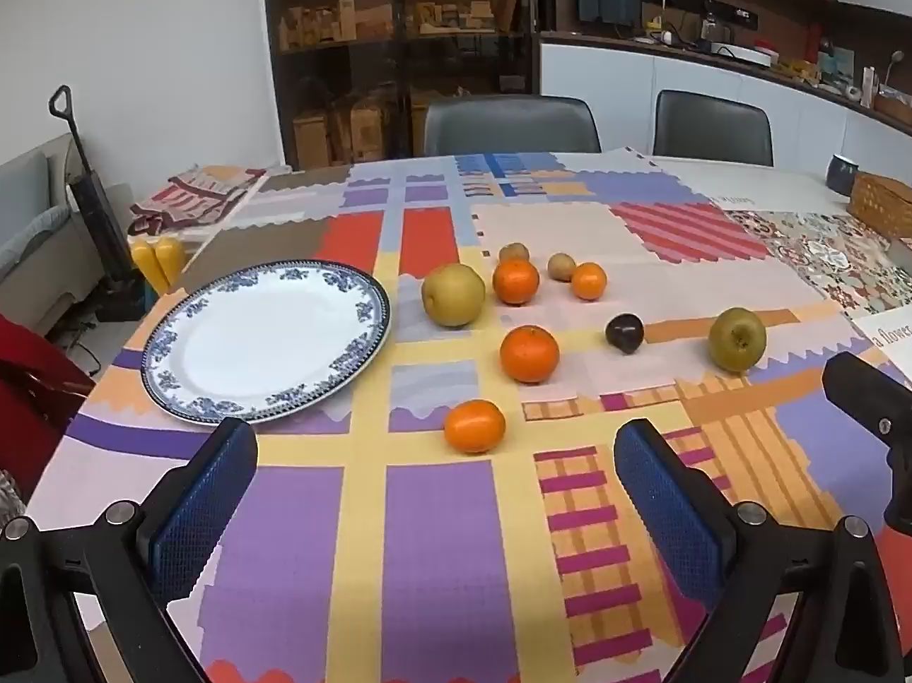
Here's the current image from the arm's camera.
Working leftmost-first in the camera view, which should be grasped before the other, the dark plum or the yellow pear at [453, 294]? the yellow pear
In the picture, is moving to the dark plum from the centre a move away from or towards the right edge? towards
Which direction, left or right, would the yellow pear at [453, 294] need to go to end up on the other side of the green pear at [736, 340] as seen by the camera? right
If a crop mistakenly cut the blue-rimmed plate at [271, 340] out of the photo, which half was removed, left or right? left
